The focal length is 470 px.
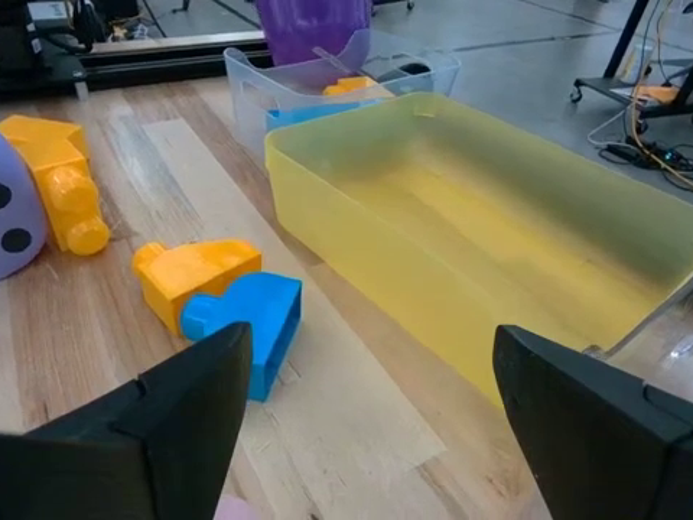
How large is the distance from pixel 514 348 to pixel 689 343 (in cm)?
28.1

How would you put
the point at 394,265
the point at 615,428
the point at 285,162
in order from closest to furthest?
1. the point at 615,428
2. the point at 394,265
3. the point at 285,162

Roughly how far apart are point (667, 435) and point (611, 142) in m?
3.058

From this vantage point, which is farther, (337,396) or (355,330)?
(355,330)

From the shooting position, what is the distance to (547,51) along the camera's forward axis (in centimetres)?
393.7

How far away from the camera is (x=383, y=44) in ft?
1.817

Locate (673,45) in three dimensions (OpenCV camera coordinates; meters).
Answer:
(2.342, -1.538, 3.434)

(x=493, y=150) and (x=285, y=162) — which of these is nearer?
(x=285, y=162)

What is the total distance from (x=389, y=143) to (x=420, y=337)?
0.219 metres

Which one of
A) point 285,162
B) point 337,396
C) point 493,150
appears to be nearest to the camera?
point 337,396

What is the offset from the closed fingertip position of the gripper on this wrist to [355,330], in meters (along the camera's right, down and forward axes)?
(-0.002, 0.024, 0.178)

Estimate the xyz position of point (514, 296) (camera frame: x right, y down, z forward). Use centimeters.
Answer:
(11.4, 2.5, 32.4)

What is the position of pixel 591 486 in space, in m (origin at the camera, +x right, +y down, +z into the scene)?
(0.039, 0.036, 0.075)

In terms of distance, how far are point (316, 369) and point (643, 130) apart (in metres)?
3.206

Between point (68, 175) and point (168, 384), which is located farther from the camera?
point (68, 175)

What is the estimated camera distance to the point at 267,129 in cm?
41.2

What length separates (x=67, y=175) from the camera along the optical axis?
11.04 inches

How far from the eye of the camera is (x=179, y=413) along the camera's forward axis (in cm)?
6.7

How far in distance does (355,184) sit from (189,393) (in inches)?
14.12

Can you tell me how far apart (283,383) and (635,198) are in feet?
0.944

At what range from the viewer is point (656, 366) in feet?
0.946

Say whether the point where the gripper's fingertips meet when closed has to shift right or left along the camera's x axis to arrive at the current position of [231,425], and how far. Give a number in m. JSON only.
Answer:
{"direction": "left", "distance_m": 0.030}

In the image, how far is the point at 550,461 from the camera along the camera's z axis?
0.085 metres

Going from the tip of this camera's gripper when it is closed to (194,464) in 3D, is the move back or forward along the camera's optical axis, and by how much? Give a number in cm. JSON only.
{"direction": "back", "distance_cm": 3.6}

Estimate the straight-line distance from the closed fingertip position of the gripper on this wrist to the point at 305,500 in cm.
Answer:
13.3

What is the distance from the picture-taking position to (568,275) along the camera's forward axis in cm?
34.8

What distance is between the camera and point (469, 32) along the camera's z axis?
13.696ft
